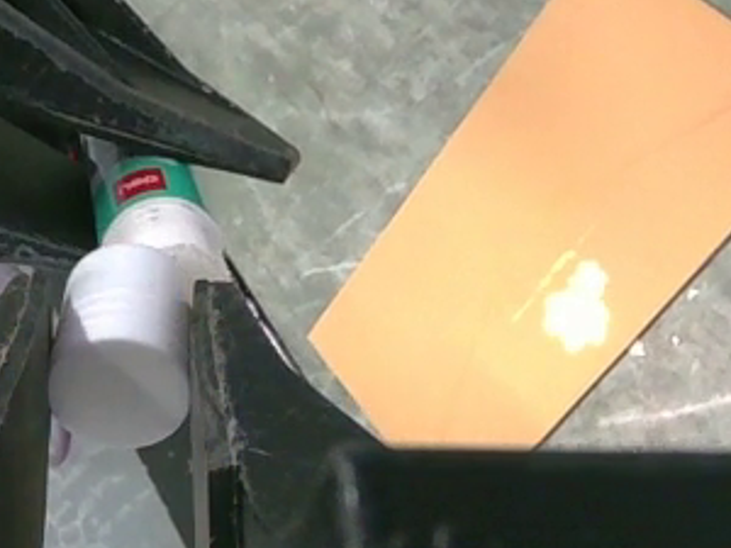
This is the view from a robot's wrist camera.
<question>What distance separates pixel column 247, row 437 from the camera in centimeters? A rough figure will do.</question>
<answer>9 centimeters</answer>
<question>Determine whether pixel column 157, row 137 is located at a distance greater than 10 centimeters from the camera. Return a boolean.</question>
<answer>True</answer>
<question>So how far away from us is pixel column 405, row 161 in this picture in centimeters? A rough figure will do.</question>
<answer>47 centimeters</answer>
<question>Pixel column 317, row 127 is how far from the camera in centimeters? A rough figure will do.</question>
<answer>50 centimeters</answer>
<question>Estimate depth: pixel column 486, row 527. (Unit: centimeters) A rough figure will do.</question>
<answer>3 centimeters</answer>
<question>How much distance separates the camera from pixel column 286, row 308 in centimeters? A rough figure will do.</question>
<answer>52 centimeters</answer>
